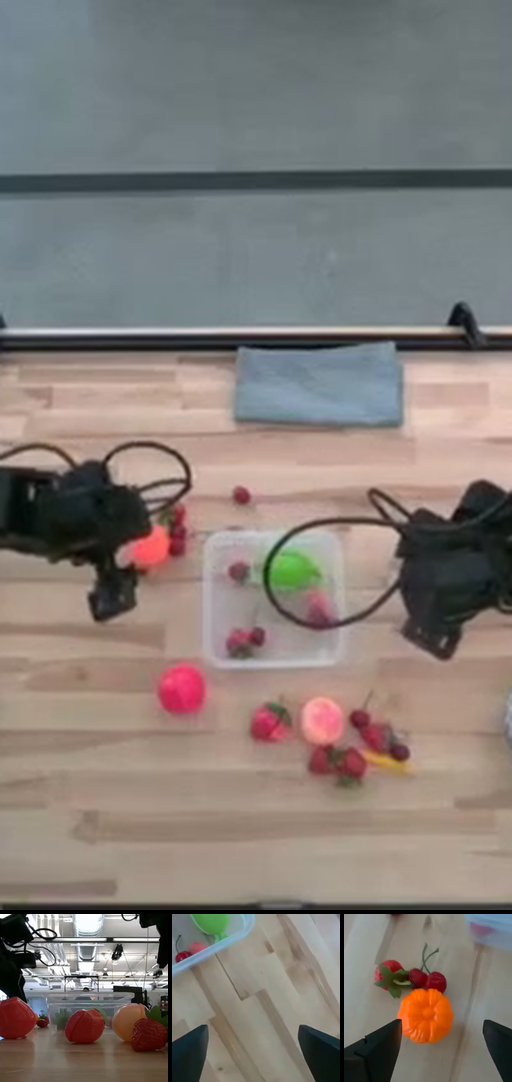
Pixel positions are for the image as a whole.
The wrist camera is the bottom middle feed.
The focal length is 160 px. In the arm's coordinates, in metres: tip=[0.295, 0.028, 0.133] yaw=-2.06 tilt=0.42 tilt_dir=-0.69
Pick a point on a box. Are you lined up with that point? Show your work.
Box: at (173, 944)
Going straight down, the gripper lands at: (241, 1021)
Error right in the picture ≈ -0.103 m
Error up in the picture ≈ 0.116 m
Picture right, in the arm's axes = (cos(yaw), sin(yaw)) = (cos(-2.06), sin(-2.06)) = (-0.470, -0.883)
Picture up, in the arm's axes = (-sin(yaw), cos(yaw)) = (0.883, -0.470)
Move = error right × picture right + error up × picture up = -0.103 × (-0.470, -0.883) + 0.116 × (0.883, -0.470) = (0.151, 0.036) m
Target = tip + move = (0.295, 0.028) + (0.151, 0.036) = (0.446, 0.064) m
Distance to move = √(0.151² + 0.036²) = 0.155 m
Lined up (within 0.02 m)? 0.155 ≥ 0.02, so no
